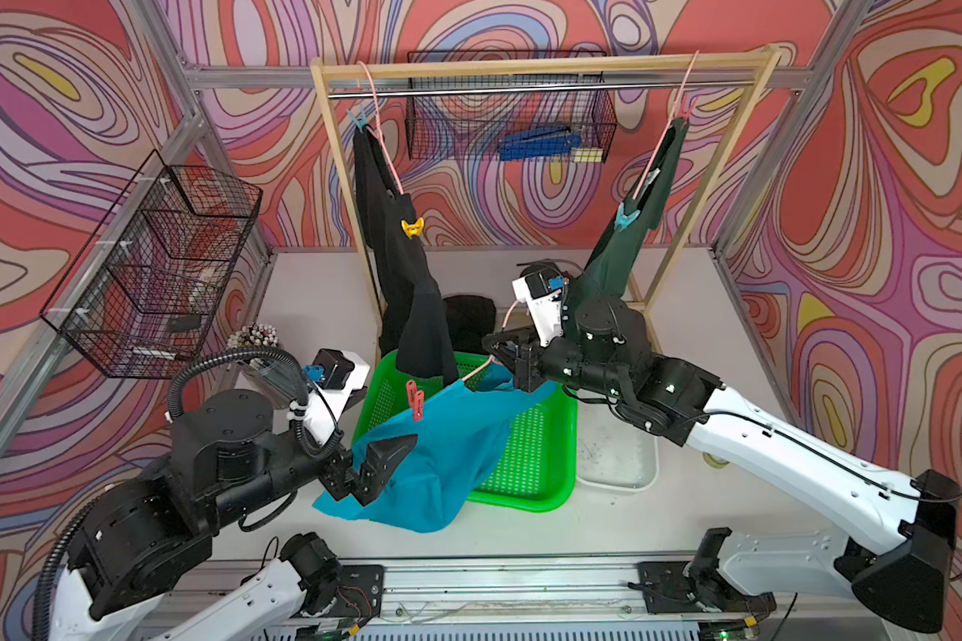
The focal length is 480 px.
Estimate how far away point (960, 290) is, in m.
0.649
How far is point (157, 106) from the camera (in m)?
0.858
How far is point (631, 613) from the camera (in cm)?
73.4
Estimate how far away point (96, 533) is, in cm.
36.7
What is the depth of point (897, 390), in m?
0.745
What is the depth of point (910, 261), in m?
0.727
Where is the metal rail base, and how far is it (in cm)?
(471, 612), 74.3 cm
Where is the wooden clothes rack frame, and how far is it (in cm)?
(323, 70), 60.6 cm
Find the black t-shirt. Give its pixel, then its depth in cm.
(419, 329), 68.1 cm
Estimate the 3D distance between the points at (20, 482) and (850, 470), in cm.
91.5
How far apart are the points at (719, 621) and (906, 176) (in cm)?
74.6
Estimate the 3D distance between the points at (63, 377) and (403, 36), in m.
0.766
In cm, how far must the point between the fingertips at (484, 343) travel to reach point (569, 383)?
14.4
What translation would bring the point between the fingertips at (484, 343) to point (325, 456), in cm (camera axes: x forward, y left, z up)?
-20.4, 16.2, -9.2
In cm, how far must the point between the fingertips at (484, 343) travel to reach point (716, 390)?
29.8
